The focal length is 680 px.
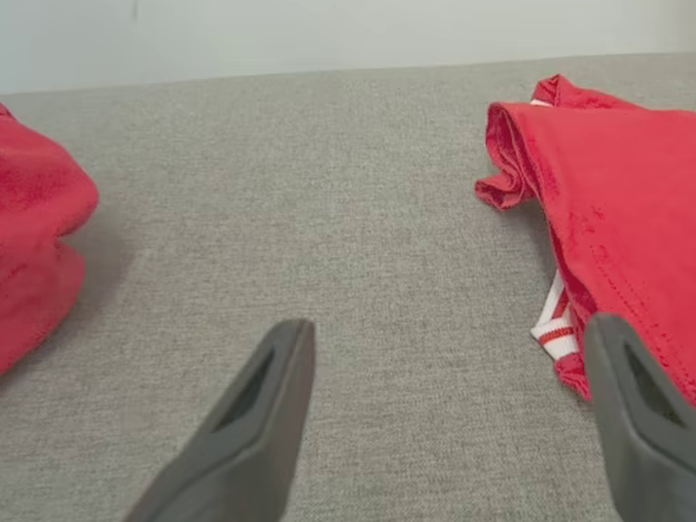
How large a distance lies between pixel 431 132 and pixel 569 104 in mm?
74

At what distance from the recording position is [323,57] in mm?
630

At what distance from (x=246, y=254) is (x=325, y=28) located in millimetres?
392

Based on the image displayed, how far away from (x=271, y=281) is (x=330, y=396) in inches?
2.44

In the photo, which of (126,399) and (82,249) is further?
(82,249)

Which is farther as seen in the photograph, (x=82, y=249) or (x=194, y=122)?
(x=194, y=122)

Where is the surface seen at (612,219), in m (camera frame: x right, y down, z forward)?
(0.089, -0.015, 0.220)

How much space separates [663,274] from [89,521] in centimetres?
18.2

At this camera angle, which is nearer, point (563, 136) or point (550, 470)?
point (550, 470)

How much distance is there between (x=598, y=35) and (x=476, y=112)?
0.307 metres

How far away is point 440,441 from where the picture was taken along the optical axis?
200 mm

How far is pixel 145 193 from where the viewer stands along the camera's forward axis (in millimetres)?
327

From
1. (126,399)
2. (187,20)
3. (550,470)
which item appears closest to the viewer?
(550,470)

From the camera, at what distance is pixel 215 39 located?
629 mm

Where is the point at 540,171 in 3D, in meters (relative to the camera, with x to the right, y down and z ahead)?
(0.070, -0.033, 0.244)

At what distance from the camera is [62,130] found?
1.308 ft

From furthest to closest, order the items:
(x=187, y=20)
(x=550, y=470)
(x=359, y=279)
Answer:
(x=187, y=20) → (x=359, y=279) → (x=550, y=470)

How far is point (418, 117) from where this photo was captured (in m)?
0.372

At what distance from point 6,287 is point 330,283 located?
0.335 feet

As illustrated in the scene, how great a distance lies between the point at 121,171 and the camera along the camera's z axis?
346mm

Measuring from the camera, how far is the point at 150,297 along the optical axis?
265 millimetres

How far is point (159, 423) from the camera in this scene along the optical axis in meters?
0.220

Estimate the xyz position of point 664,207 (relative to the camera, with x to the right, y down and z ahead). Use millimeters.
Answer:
(110, -20, 224)
